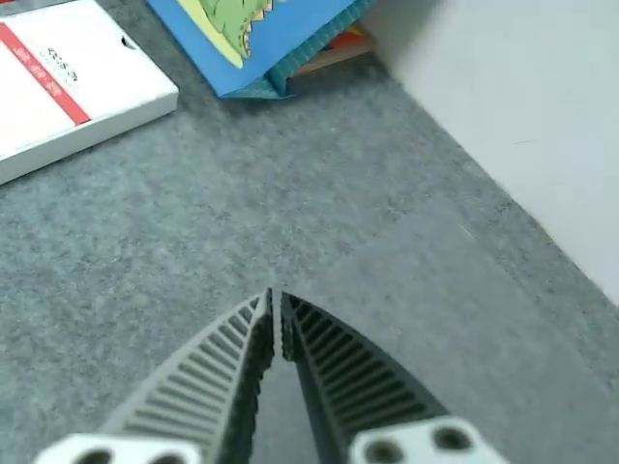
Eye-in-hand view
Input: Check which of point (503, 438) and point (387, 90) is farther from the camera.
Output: point (387, 90)
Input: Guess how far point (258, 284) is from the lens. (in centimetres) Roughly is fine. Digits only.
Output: 28
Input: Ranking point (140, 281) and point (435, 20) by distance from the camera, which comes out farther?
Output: point (435, 20)
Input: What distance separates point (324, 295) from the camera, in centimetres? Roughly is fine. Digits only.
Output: 30
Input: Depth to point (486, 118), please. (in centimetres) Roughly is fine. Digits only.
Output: 41
